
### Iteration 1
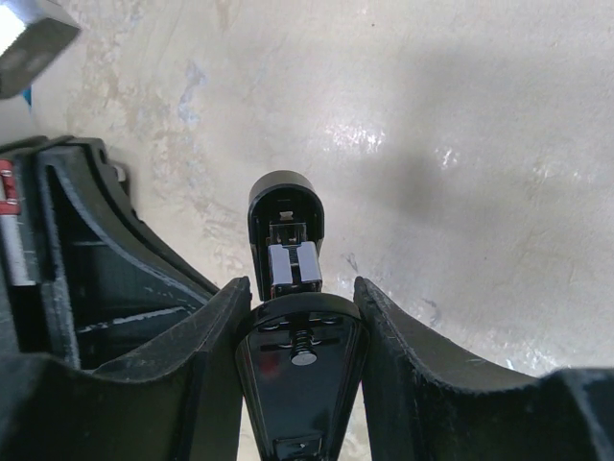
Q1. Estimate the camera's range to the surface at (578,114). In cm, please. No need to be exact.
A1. 22 cm

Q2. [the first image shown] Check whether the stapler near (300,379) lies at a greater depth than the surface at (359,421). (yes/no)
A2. No

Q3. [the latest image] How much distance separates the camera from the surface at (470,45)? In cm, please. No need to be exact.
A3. 25 cm


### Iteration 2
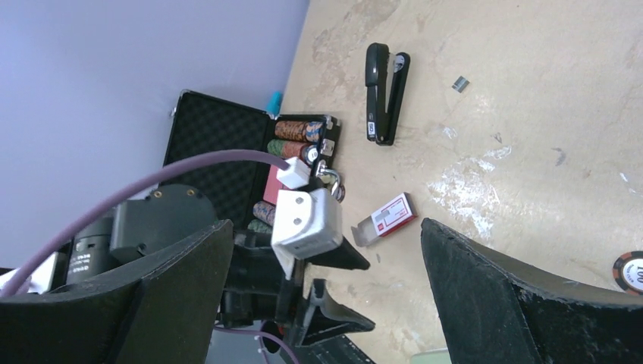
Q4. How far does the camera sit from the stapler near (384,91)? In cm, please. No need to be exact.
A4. 50 cm

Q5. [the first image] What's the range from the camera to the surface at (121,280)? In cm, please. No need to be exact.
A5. 19 cm


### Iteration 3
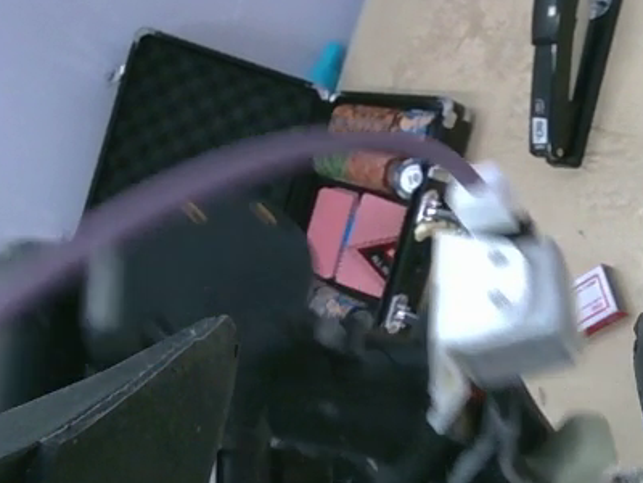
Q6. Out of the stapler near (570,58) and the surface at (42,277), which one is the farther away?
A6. The stapler near (570,58)

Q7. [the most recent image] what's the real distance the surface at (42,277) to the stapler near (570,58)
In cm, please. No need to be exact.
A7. 39 cm


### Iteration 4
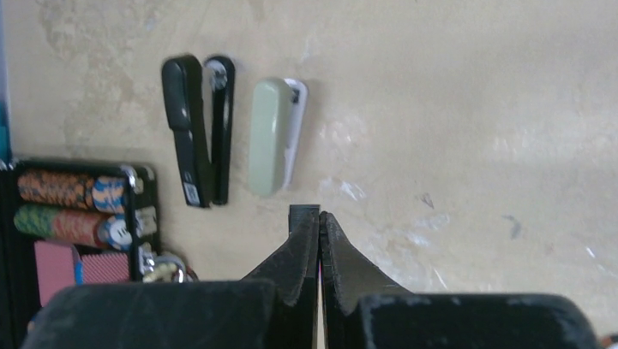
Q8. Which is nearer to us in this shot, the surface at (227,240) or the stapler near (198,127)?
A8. The stapler near (198,127)

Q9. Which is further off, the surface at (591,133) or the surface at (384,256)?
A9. The surface at (384,256)

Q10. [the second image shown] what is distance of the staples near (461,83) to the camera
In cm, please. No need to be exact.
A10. 44 cm

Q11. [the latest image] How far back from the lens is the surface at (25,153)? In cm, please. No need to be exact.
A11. 52 cm

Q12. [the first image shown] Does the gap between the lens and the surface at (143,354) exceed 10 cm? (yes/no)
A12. No

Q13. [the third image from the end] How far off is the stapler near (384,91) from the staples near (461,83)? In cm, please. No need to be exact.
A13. 11 cm

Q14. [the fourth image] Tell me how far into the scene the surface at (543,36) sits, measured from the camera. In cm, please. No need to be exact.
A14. 27 cm

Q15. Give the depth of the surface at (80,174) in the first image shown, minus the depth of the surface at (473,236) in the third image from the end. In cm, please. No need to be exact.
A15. -23 cm

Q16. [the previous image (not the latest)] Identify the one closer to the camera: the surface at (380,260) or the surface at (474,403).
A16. The surface at (474,403)

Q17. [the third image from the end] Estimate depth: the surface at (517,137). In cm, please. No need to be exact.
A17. 38 cm

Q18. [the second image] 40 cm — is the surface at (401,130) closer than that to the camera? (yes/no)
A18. No

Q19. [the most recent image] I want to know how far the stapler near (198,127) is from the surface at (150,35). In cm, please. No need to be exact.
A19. 15 cm

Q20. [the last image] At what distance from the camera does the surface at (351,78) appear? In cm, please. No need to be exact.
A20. 33 cm

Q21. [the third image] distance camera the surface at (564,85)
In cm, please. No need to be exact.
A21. 50 cm

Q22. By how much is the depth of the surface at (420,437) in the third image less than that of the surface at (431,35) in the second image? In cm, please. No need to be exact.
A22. 23 cm

